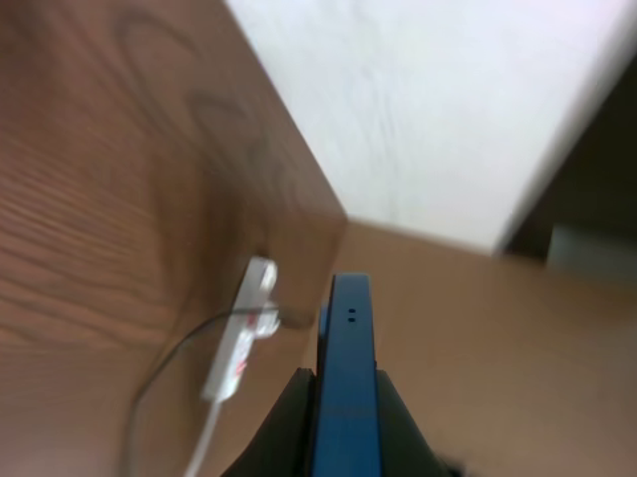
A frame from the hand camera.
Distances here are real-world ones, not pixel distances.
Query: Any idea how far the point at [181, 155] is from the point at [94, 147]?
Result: 104 millimeters
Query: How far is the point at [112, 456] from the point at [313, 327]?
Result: 639 millimeters
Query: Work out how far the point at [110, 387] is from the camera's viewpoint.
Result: 432 millimeters
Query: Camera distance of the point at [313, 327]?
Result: 1065 millimeters
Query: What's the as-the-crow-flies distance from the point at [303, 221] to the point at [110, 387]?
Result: 450 millimeters
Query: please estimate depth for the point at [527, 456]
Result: 822 millimeters
